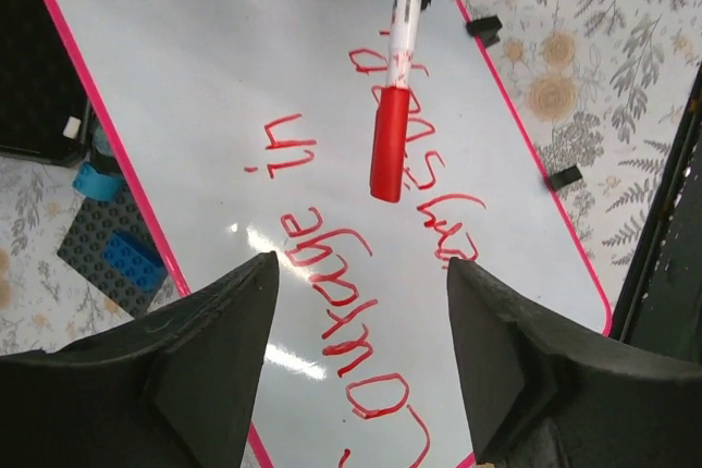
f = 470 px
The physical width of the blue brick near (130, 256) comes out to 1.5 inches.
In the real world, the longest dimension of the blue brick near (130, 256) is about 2.8 inches.
Comparing the blue brick near (130, 256) with the glossy white pink-framed whiteboard, the nearer to the camera is the glossy white pink-framed whiteboard.
The picture puts the marker at a depth of 6.6 inches.
